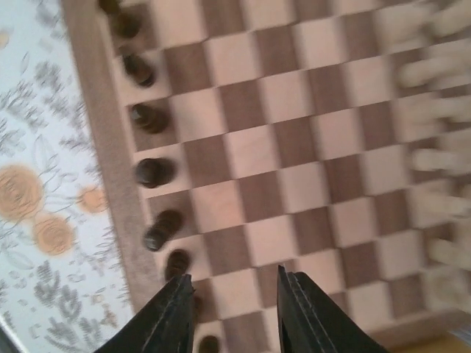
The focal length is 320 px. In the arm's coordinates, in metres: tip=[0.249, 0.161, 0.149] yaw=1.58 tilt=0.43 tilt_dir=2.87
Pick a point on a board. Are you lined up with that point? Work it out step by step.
Board: at (268, 147)
Going straight down, the gripper lands at: (223, 225)
Offset right in the picture ~ 0.030 m
Offset up in the picture ~ 0.052 m
Picture right, in the arm's axes = (cos(yaw), sin(yaw)) = (cos(1.58), sin(1.58)) = (-0.009, 1.000)
Picture up, in the arm's axes = (-sin(yaw), cos(yaw)) = (-1.000, -0.009)
Move = offset right * picture right + offset up * picture up = 0.030 * (-0.009, 1.000) + 0.052 * (-1.000, -0.009) = (-0.052, 0.030) m
Goal = tip + move = (0.249, 0.161) + (-0.052, 0.030) = (0.197, 0.191) m
Length of the move = sqrt((-0.052)**2 + 0.030**2) = 0.060 m
Lined up (within 0.02 m)? 0.060 >= 0.02, so no
